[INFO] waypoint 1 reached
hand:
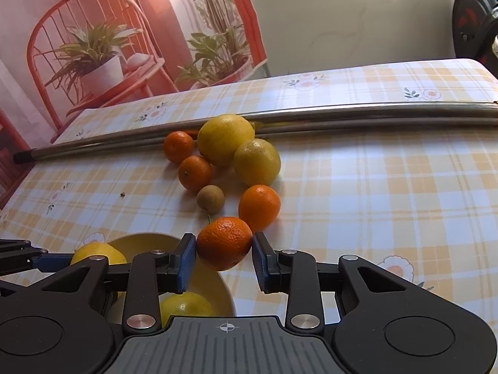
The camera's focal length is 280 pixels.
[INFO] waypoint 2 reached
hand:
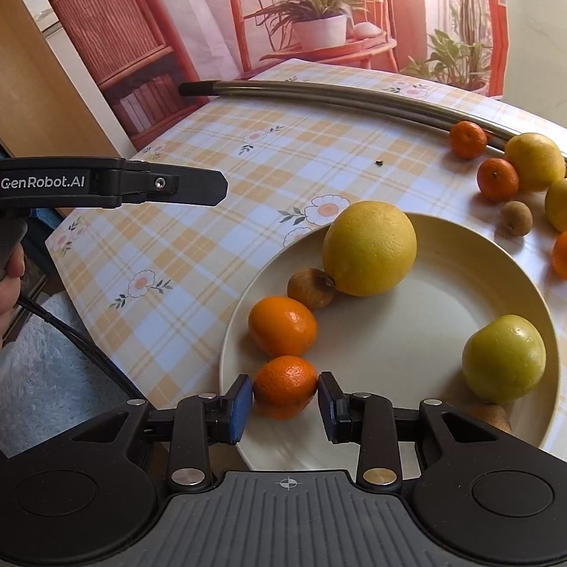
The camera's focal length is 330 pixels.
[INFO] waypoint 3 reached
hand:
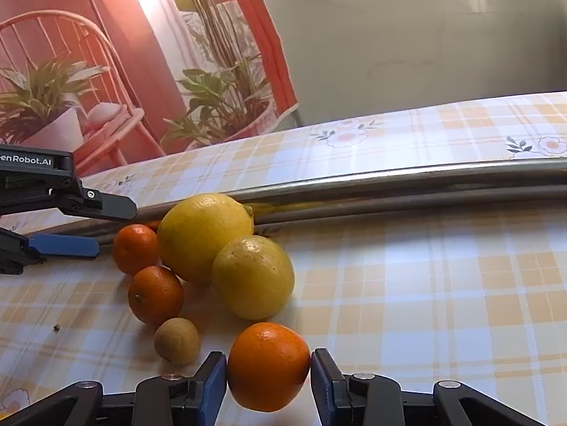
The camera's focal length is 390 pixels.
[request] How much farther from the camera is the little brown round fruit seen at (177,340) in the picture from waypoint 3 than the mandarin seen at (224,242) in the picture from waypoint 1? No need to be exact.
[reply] 81 mm
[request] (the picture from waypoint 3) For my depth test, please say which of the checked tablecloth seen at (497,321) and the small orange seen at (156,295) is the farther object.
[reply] The small orange
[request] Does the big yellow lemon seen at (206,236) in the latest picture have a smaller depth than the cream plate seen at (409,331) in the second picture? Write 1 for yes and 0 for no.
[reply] 0
